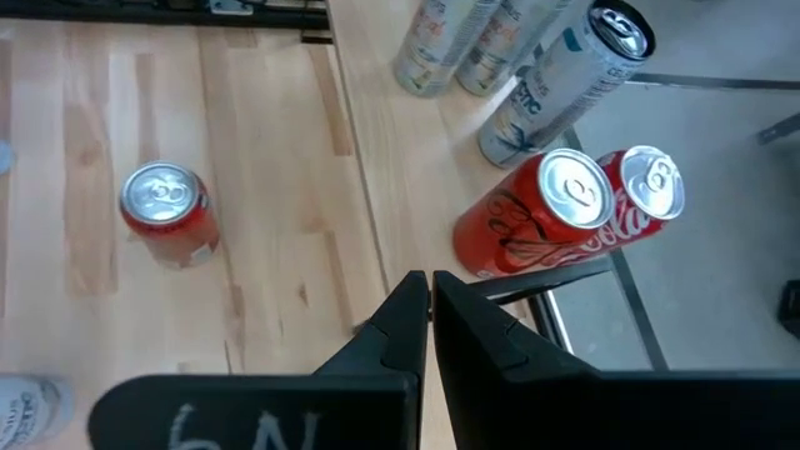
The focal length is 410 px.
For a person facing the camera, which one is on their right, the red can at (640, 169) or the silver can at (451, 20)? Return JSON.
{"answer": "the silver can"}
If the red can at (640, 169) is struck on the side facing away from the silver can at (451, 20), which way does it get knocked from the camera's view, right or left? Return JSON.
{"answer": "left"}
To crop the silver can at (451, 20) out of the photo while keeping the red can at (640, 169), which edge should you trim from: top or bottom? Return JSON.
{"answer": "top"}
